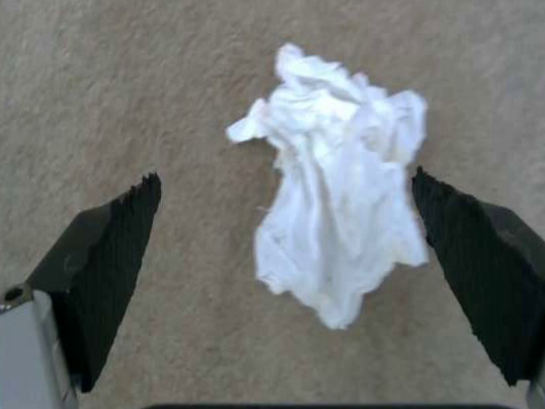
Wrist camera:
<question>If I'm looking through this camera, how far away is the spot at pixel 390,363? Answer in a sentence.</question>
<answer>The spot at pixel 390,363 sits 0.176 m from the camera.</answer>
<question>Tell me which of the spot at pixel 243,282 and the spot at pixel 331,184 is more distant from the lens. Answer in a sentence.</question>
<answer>Of the spot at pixel 243,282 and the spot at pixel 331,184, the one sitting further away is the spot at pixel 243,282.</answer>
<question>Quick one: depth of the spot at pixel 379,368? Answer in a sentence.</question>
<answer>The camera sees the spot at pixel 379,368 at a depth of 0.177 m.</answer>
